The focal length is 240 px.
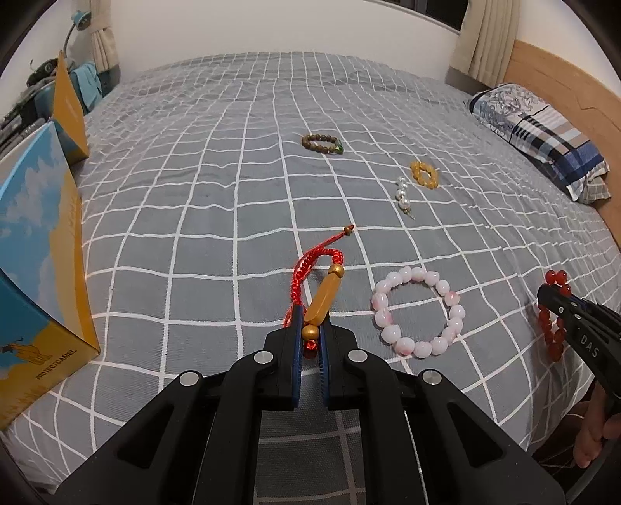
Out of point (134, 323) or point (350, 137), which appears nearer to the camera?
point (134, 323)

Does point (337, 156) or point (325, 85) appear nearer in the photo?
point (337, 156)

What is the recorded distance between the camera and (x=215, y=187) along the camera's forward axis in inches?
8.52

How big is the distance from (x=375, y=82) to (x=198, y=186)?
32.83 inches

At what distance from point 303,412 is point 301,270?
0.087 meters

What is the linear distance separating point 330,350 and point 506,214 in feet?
1.107

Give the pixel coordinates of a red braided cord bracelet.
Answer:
(316, 288)

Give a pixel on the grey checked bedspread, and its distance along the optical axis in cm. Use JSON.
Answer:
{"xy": [217, 194], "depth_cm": 21.0}

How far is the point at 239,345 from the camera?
13.0 cm

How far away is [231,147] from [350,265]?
0.215 m

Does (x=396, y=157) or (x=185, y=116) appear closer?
(x=396, y=157)

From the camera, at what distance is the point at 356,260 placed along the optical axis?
0.578ft

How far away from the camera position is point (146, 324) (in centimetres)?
12.4

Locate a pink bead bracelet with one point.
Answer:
(417, 311)

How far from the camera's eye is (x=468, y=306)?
15.4 centimetres

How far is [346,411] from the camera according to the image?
10.6 centimetres

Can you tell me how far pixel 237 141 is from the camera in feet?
0.930

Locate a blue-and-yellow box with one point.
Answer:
(43,272)

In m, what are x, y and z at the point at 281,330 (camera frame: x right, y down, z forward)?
(-0.011, 0.032, 0.096)

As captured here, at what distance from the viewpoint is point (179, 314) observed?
0.448 ft

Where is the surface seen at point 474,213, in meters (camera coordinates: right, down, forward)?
(0.203, -0.051, 0.239)

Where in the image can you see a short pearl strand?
[404,196]

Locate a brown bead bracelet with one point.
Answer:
(323,143)
